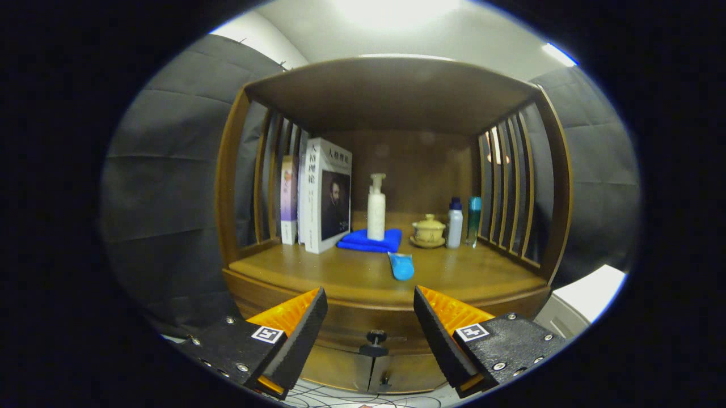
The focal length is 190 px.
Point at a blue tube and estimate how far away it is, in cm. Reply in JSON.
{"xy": [401, 266], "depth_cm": 25.4}
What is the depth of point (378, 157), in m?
0.526
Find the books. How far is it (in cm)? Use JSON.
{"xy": [317, 195], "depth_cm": 34.8}
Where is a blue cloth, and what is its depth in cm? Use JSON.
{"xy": [367, 244], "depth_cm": 39.8}
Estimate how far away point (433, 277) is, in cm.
25.5
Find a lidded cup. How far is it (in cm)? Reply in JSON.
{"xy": [428, 230], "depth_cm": 39.7}
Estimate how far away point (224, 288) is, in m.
0.679
